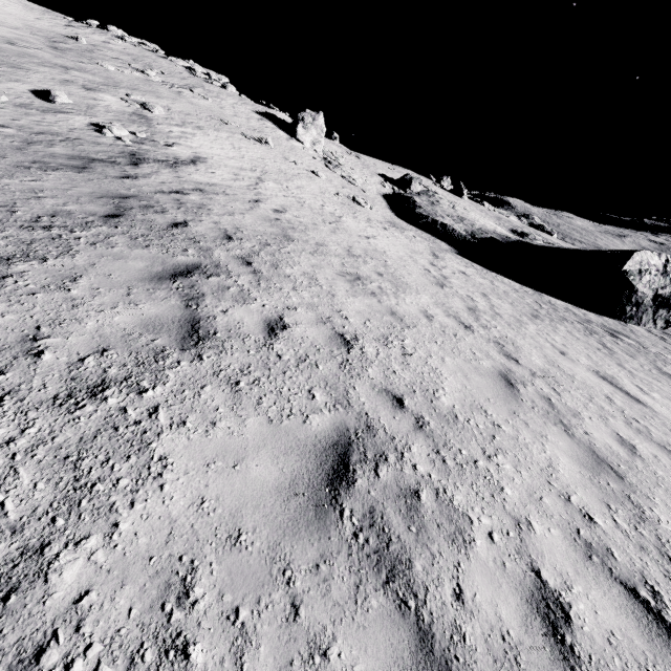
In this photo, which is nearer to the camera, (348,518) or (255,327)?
(348,518)

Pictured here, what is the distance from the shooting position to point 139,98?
788 inches

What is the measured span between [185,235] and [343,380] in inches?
192

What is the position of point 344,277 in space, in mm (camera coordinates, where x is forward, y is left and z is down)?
(8055, -214, -1397)

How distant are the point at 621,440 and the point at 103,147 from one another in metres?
16.5

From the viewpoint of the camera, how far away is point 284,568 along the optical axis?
230 centimetres

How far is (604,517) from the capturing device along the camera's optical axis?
3.66 m

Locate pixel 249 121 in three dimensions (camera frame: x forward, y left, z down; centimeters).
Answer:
(2795, 721, -1786)

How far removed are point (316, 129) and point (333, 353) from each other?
1333 inches

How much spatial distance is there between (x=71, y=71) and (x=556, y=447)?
2837 cm

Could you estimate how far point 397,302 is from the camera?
780cm

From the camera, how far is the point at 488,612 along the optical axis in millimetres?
2434

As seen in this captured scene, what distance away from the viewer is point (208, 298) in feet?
16.5

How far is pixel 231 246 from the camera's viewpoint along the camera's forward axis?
7.10 metres

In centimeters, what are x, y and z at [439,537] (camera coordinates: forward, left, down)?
(283, -88, 170)

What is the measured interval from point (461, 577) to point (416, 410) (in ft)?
6.10

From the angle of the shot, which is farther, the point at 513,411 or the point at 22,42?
the point at 22,42

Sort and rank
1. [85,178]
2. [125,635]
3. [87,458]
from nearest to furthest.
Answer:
1. [125,635]
2. [87,458]
3. [85,178]

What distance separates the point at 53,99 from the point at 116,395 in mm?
17465

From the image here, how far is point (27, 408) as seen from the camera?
8.94 ft

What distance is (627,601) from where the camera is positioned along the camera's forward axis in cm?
282

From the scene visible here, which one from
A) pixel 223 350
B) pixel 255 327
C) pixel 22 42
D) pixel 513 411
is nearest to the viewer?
pixel 223 350

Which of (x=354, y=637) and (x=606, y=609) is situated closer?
(x=354, y=637)
